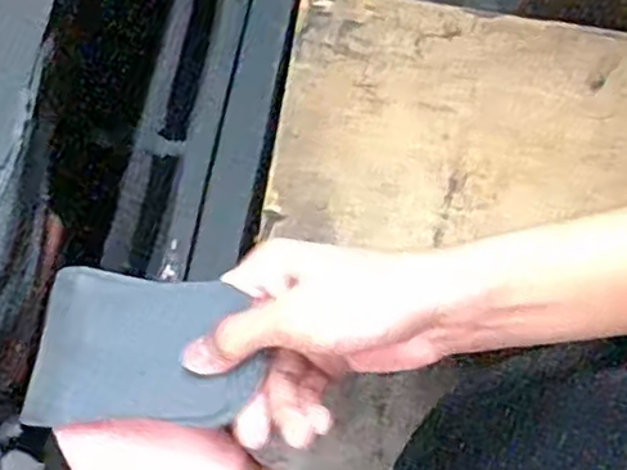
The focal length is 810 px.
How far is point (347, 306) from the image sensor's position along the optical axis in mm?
380

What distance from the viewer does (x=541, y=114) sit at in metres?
1.000

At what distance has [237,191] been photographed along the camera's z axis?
0.939 m

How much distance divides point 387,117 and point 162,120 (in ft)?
0.915

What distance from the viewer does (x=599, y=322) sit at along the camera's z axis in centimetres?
40.1

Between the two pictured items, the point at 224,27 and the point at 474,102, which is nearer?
the point at 224,27

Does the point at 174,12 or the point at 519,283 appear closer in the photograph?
the point at 519,283

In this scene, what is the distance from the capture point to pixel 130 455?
449mm

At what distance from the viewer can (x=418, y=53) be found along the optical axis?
1025mm

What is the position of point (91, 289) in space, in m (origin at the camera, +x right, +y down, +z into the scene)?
(-0.127, 0.031, 0.461)

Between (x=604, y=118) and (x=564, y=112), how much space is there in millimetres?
49

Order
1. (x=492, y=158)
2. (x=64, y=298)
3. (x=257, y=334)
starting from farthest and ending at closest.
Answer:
(x=492, y=158) > (x=64, y=298) > (x=257, y=334)

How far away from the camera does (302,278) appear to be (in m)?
0.391

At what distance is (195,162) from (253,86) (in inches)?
4.35

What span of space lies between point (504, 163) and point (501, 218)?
72 mm

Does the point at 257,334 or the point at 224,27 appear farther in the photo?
the point at 224,27

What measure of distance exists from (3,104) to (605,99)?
31.87 inches

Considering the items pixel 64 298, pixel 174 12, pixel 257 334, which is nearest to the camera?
pixel 257 334

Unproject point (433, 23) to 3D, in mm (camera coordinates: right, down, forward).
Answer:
(153, -270, 1032)

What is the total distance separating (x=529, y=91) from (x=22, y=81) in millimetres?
744

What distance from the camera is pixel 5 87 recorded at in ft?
1.267

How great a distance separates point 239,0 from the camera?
88.2 centimetres

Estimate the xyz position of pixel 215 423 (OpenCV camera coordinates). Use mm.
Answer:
(-50, 95, 406)
